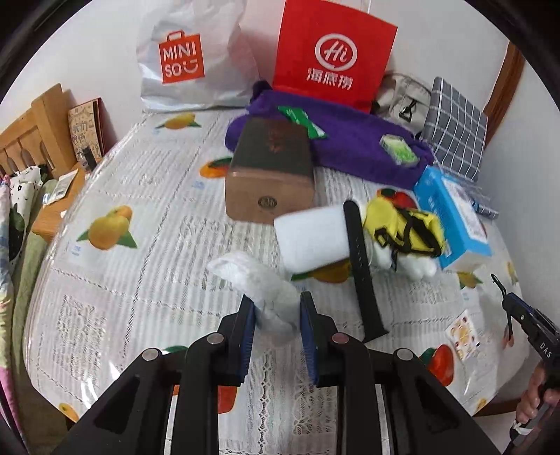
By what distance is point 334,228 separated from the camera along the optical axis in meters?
0.185

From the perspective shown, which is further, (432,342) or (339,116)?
(339,116)

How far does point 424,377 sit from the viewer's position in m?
0.048

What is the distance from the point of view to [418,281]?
21.3 cm

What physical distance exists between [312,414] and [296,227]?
158mm

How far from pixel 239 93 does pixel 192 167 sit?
0.206 m

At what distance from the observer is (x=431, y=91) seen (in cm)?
30.3

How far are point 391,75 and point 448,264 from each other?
0.433 m

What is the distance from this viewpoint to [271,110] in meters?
0.347

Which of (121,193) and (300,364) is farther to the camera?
(121,193)

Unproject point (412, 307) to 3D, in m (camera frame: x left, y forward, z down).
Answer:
(-0.149, 0.195, 0.070)

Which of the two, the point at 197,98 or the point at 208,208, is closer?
the point at 208,208

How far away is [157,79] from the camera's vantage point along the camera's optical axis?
0.878 ft

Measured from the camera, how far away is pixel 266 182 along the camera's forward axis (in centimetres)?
17.9

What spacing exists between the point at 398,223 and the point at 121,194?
0.325m

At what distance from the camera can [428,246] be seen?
0.188 meters

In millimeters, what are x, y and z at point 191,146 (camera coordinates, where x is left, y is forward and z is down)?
(128, 284, -147)

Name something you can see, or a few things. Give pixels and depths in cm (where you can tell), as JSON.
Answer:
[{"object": "white Miniso bag", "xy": [189, 60]}, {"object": "purple towel", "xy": [350, 144]}, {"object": "fruit-print tablecloth", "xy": [140, 224], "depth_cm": 20.2}, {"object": "black strap", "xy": [361, 266], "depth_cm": 19.0}, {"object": "red paper bag", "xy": [333, 53]}, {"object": "brown box", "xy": [270, 175], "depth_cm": 17.7}]
